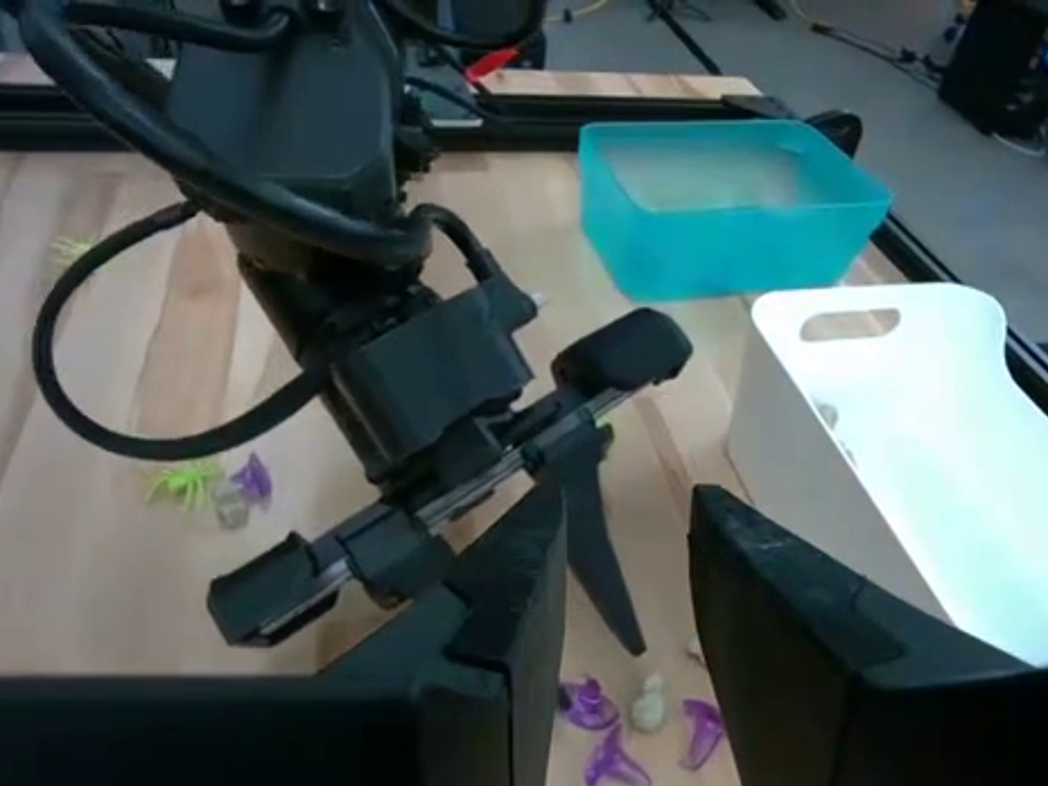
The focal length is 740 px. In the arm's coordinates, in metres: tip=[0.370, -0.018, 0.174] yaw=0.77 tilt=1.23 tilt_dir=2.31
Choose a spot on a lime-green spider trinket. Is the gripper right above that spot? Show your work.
Lime-green spider trinket: at (184, 482)
Going straight down, the gripper lands: below the image
Error right in the image ~ -0.169 m
Error up in the image ~ 0.152 m
Image right, in the arm's axes = (cos(yaw), sin(yaw)) = (cos(0.77), sin(0.77)) = (0.718, 0.696)
Image up, in the arm's axes = (-sin(yaw), cos(yaw)) = (-0.696, 0.718)
Move = error right * image right + error up * image up = -0.169 * (0.718, 0.696) + 0.152 * (-0.696, 0.718) = (-0.227, -0.008) m
Goal = tip + move = (0.370, -0.018) + (-0.227, -0.008) = (0.143, -0.026) m
Length of the move = sqrt((-0.227)**2 + (-0.008)**2) = 0.227 m
Lined up (within 0.02 m)? 0.227 >= 0.02, so no
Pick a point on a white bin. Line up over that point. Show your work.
White bin: at (942, 488)
Going straight down, the gripper lands: below the image
Error right in the image ~ 0.194 m
Error up in the image ~ 0.185 m
Image right, in the arm's axes = (cos(yaw), sin(yaw)) = (cos(0.77), sin(0.77)) = (0.718, 0.696)
Image up, in the arm's axes = (-sin(yaw), cos(yaw)) = (-0.696, 0.718)
Move = error right * image right + error up * image up = 0.194 * (0.718, 0.696) + 0.185 * (-0.696, 0.718) = (0.011, 0.268) m
Goal = tip + move = (0.370, -0.018) + (0.011, 0.268) = (0.381, 0.250) m
Length of the move = sqrt(0.011**2 + 0.268**2) = 0.268 m
Lined up before moving (within 0.02 m)? 0.268 >= 0.02, so no
